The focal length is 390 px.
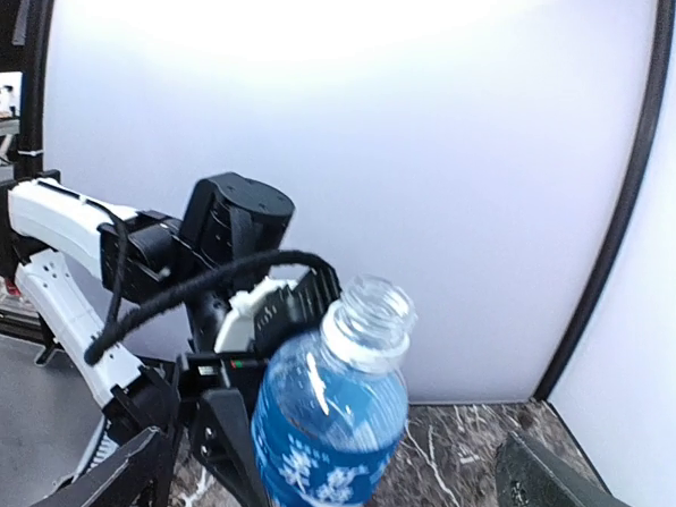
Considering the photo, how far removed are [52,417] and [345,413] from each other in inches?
22.50

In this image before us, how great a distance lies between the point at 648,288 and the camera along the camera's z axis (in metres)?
0.536

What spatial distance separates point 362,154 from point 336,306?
0.426 m

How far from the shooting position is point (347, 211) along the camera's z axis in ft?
1.836

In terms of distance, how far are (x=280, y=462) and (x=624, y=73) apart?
2.522ft

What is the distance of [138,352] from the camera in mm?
629

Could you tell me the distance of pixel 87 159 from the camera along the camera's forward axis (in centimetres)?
48.4

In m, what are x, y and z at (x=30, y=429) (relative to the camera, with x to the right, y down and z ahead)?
(-0.455, 0.258, 0.406)

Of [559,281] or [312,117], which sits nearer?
[312,117]

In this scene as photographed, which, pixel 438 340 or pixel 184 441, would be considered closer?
pixel 184 441

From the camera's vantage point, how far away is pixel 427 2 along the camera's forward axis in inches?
17.76

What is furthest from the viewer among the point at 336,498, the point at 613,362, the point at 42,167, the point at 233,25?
the point at 613,362

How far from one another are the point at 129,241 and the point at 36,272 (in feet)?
0.674

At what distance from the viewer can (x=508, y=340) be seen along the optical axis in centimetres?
69.6

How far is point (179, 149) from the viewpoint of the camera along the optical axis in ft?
1.637

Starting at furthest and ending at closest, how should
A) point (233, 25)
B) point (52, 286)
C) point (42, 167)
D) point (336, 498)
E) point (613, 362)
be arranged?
point (613, 362)
point (42, 167)
point (233, 25)
point (52, 286)
point (336, 498)

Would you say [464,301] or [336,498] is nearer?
[336,498]

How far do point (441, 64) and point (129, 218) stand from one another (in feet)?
1.453

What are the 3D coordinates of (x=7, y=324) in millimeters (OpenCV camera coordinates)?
(-665, 141, 575)

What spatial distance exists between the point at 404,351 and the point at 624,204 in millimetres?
701

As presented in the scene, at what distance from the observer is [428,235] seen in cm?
58.9

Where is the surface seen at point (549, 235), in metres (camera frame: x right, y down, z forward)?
(0.373, -0.033, 0.617)

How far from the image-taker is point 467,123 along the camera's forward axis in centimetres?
52.7
